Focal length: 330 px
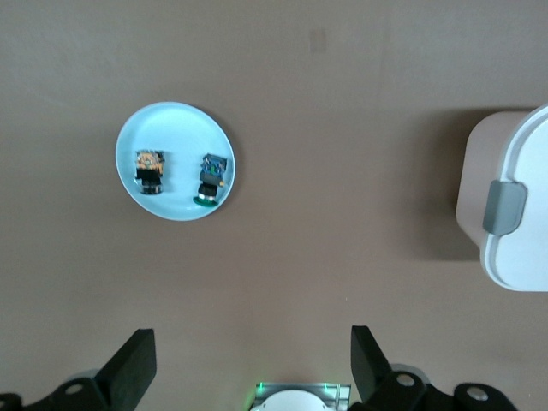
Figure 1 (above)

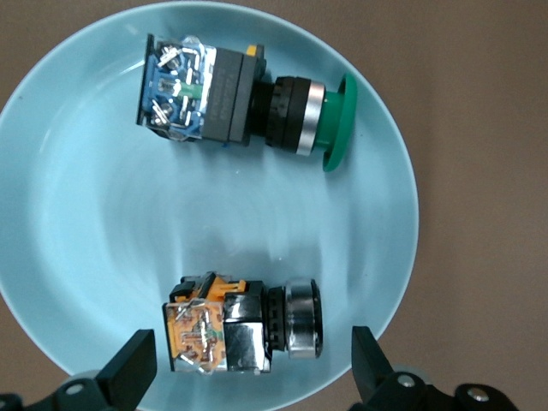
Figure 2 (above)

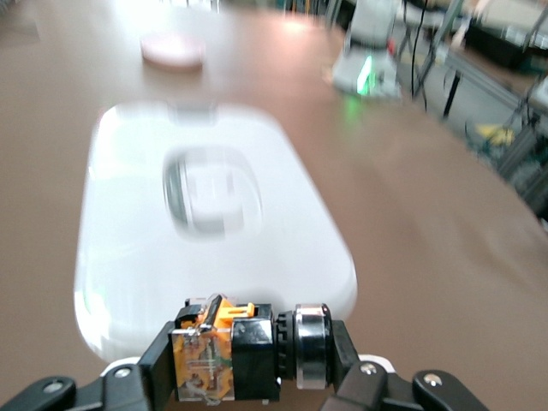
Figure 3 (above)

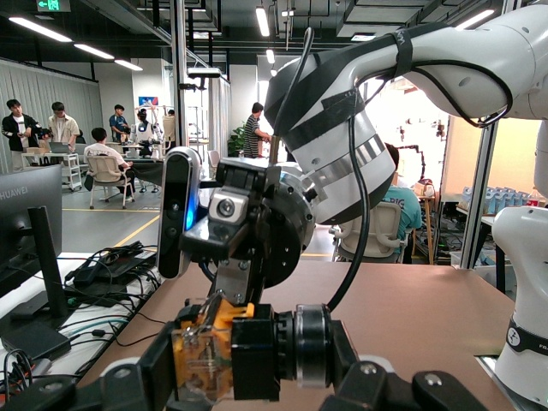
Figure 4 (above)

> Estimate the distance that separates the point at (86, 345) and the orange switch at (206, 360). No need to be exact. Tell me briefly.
Approximately 879 mm.
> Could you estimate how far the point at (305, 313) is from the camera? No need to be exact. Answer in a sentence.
It's roughly 141 mm from the lens.
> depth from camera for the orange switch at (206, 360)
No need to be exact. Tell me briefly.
Around 133 mm.
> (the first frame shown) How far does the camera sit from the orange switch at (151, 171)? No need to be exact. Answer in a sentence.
It's 503 mm away.
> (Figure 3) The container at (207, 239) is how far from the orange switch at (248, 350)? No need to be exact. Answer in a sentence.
My estimate is 185 mm.
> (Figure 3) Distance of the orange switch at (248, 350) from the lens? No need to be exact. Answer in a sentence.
It's about 132 mm away.
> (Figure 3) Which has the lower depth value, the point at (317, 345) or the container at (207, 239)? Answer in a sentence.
It's the point at (317, 345).
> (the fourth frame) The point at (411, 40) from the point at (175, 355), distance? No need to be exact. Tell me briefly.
Just about 386 mm.
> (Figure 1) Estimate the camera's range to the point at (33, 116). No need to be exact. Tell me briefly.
Somewhere near 509 mm.
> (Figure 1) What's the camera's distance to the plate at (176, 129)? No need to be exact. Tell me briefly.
Somewhere near 508 mm.
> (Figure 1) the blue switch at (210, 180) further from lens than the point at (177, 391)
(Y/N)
N
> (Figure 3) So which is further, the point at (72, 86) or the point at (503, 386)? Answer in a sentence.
The point at (72, 86) is the more distant one.
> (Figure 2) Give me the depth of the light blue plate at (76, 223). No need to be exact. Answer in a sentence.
Its depth is about 157 mm.
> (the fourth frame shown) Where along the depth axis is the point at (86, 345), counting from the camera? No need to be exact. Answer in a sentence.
The point at (86, 345) sits about 831 mm away.
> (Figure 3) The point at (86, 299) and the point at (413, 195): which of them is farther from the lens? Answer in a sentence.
The point at (413, 195), it's more distant.
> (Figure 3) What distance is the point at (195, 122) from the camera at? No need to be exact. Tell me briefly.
Depth: 449 mm.
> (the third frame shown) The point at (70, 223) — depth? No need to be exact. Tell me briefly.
476 mm from the camera.
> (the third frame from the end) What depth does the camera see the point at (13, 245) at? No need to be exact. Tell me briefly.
About 147 mm from the camera.
